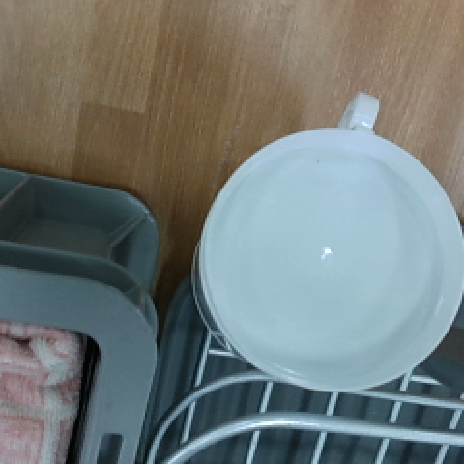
Q1. width of the white handled mug?
A1. 0.068 m.

